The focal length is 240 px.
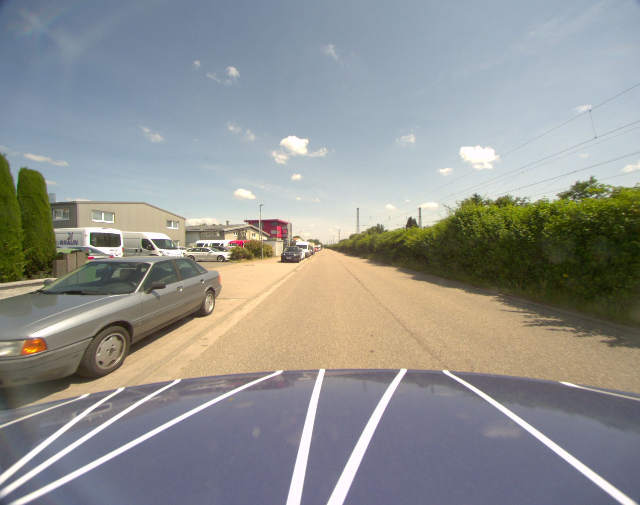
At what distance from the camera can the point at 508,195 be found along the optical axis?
123 ft

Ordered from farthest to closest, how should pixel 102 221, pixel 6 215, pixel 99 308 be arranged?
pixel 102 221 → pixel 6 215 → pixel 99 308

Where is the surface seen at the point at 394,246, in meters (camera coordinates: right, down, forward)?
(6.33, -0.49, 20.38)

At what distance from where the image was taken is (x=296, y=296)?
840 centimetres

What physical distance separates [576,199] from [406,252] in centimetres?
3626

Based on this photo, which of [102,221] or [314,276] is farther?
[102,221]

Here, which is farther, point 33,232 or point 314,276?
point 314,276

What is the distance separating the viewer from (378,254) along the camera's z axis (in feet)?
81.0

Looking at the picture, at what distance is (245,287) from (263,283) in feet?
4.13

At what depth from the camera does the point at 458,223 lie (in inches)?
384

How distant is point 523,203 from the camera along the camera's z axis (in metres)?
34.2

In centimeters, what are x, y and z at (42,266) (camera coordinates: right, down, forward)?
(-818, 40, 721)

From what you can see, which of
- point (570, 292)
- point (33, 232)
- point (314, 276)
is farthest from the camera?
point (314, 276)

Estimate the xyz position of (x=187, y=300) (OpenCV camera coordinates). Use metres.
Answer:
(-2.54, 0.91, 4.66)

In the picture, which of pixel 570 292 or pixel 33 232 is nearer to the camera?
pixel 570 292

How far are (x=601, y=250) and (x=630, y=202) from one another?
1204mm

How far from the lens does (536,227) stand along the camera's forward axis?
6.61 metres

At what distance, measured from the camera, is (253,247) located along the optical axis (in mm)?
28984

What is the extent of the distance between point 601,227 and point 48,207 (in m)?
14.5

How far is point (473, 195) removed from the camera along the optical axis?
44.7 metres

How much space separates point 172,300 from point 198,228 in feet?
165

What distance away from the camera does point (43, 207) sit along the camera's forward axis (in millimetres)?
7263

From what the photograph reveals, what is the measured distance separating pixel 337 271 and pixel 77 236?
14.8 m
